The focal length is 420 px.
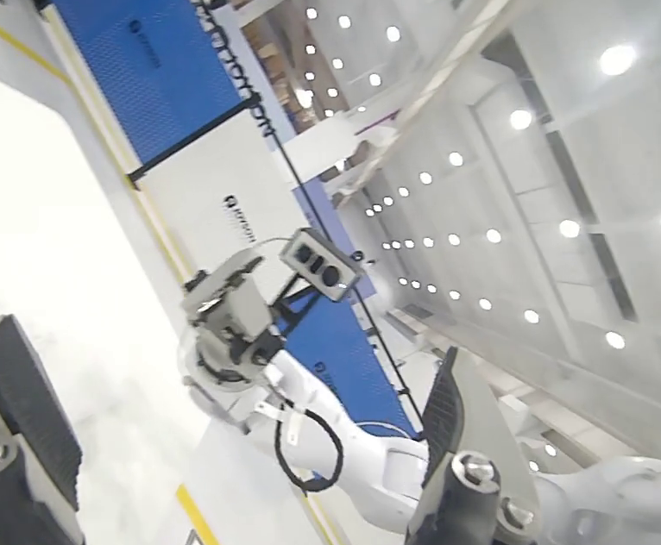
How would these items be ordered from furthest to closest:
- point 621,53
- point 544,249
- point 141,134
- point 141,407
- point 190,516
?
point 544,249, point 621,53, point 141,134, point 190,516, point 141,407

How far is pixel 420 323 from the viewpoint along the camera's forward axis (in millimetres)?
6948

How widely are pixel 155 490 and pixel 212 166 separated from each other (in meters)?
3.012

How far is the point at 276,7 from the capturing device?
21.549 ft

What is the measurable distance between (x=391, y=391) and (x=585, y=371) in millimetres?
3775

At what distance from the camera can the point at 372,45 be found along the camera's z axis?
6.186m

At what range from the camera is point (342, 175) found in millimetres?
6881

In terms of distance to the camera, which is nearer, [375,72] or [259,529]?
[259,529]

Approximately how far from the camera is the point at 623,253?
15.843 feet

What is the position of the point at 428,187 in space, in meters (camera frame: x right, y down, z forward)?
(1.497, -1.304, 7.061)

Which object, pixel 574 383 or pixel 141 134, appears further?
pixel 574 383

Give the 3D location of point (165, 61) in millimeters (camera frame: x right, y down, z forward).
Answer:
(-1208, -1560, 3053)

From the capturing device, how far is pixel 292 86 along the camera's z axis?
22.175 feet

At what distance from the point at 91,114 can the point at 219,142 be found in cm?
99.4

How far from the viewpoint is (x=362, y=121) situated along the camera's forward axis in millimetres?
6012

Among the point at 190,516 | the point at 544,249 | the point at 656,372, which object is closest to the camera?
the point at 190,516

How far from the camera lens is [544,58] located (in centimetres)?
462.2

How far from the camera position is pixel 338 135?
19.488 ft

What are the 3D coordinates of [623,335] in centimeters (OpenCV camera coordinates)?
(337.2, 73.8, 524.8)

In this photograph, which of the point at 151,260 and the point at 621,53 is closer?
the point at 151,260

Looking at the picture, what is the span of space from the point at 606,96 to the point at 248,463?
448.6 centimetres

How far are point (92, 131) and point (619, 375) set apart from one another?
20.737ft

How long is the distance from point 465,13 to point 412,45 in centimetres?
99.1
